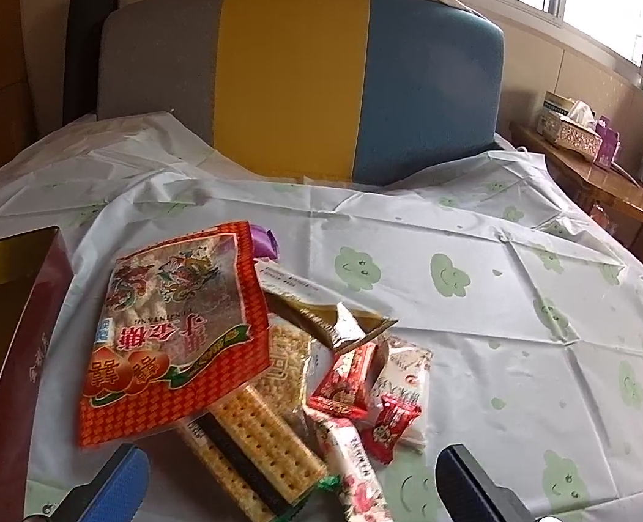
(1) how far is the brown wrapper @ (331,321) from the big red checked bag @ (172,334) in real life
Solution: Approximately 10.7 centimetres.
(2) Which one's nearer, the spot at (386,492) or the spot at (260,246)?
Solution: The spot at (386,492).
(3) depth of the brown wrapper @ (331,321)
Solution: Approximately 20.4 centimetres.
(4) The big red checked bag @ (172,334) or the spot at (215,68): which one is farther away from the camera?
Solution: The spot at (215,68).
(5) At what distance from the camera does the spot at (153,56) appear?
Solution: Approximately 86.2 centimetres.
